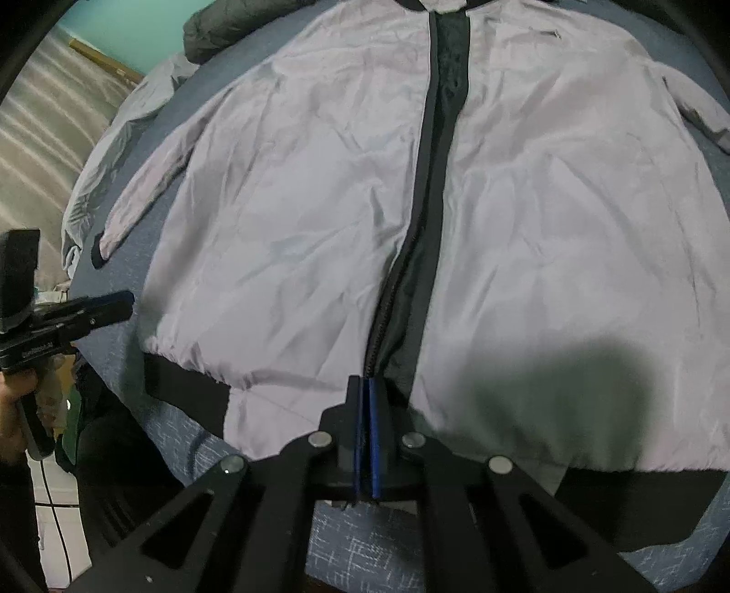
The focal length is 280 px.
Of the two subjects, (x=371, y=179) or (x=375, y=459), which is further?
(x=371, y=179)

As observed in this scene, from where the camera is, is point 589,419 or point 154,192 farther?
point 154,192

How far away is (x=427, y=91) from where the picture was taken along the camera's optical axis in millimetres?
167

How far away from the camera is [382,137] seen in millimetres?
169

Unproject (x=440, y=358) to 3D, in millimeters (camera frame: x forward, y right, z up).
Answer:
(115, 33, -20)

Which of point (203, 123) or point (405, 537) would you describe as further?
point (203, 123)

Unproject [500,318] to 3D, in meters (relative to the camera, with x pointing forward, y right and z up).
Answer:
(0.107, 0.057, -0.002)

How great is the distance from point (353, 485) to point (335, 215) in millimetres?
143

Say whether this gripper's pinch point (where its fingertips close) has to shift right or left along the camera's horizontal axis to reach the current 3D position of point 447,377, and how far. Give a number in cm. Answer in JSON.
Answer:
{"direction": "right", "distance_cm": 3.4}

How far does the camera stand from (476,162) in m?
0.14

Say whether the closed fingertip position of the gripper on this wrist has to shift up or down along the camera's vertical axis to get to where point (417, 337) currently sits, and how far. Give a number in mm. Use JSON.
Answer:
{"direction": "up", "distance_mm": 25}

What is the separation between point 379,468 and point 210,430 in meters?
0.15

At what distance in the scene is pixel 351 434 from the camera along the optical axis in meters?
0.08

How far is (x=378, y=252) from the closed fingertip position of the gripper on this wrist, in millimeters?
69

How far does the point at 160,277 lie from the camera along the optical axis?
204 millimetres

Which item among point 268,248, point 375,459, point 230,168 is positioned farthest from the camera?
point 230,168

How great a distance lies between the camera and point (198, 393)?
171mm

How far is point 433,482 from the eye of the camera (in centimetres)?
6.2

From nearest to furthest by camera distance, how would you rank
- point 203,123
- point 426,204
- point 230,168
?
1. point 426,204
2. point 230,168
3. point 203,123

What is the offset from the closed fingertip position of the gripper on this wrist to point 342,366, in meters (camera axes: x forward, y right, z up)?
(0.003, -0.011, 0.011)

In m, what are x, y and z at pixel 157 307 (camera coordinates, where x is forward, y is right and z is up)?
(0.204, -0.187, 0.005)

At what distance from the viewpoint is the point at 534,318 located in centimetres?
10.0

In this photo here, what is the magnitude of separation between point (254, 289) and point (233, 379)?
0.06m

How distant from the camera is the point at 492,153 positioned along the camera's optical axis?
13.6cm

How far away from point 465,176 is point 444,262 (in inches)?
2.31

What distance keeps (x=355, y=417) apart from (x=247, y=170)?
0.763 feet

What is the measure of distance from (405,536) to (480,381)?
88 millimetres
